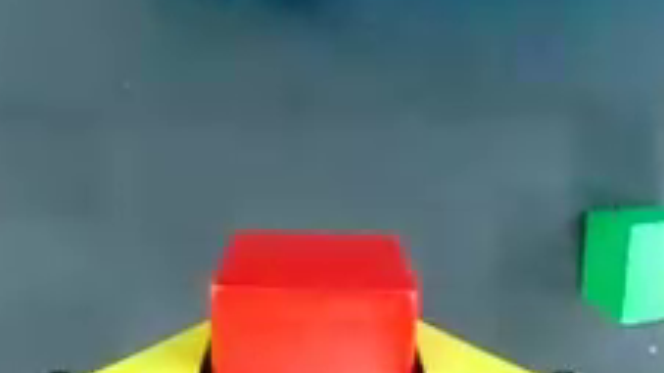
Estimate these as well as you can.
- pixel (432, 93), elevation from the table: 0.00 meters.
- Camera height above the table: 0.18 meters.
